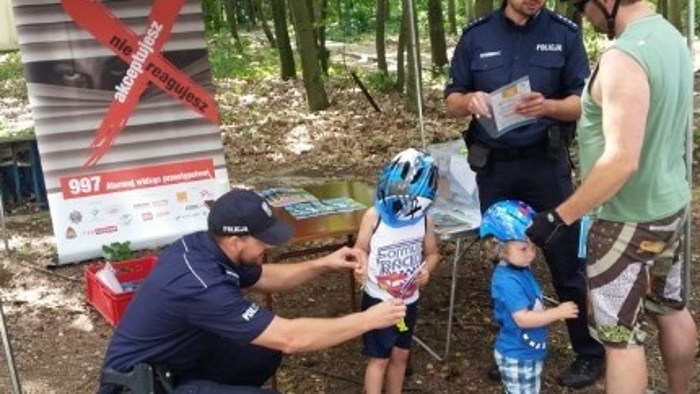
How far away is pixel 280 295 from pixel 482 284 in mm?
1379

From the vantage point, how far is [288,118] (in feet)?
40.6

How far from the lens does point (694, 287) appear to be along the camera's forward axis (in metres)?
4.96

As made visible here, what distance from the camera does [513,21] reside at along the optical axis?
3.80 meters

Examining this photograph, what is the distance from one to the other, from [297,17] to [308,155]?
316 cm

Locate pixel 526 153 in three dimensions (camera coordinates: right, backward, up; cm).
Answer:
(87, -387, 21)

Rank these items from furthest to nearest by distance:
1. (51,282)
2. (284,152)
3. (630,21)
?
1. (284,152)
2. (51,282)
3. (630,21)

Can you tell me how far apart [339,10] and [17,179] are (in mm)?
13783

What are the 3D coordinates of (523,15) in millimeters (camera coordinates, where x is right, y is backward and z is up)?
(820, -3733, 857)

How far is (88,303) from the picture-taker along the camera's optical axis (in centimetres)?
541

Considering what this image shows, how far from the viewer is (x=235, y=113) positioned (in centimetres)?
1323

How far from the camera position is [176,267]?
2.81 m

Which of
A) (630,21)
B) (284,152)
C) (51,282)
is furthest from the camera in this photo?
(284,152)

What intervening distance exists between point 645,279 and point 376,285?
1049mm

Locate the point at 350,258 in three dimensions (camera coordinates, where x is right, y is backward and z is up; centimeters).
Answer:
(0, -329, -26)

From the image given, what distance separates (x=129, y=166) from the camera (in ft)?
19.9

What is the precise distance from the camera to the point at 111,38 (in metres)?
5.89

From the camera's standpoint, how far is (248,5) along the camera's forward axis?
3663 centimetres

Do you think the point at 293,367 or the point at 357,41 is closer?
the point at 293,367

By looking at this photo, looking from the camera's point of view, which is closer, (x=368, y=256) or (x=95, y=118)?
(x=368, y=256)

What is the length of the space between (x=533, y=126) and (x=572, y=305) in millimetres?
1209

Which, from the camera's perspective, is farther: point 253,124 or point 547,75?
point 253,124

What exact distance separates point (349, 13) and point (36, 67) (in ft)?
67.9
